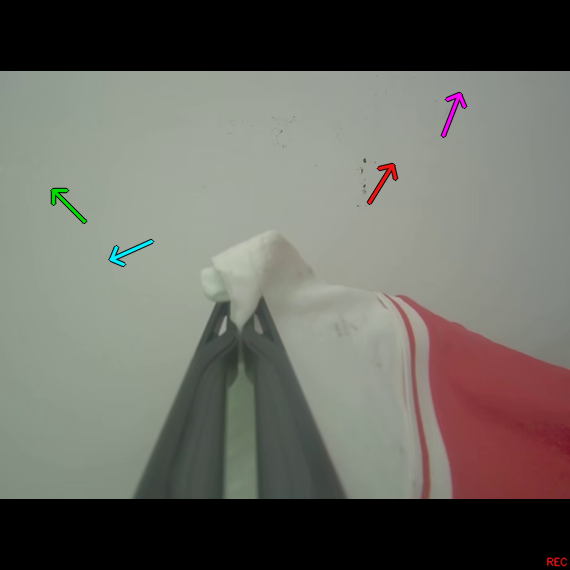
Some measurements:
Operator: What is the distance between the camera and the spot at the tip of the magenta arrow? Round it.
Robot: 38 cm.
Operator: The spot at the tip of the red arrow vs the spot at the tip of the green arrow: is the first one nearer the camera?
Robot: No.
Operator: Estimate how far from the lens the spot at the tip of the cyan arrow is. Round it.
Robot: 33 cm.
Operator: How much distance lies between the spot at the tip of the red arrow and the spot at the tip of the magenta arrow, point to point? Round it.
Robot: 12 cm.
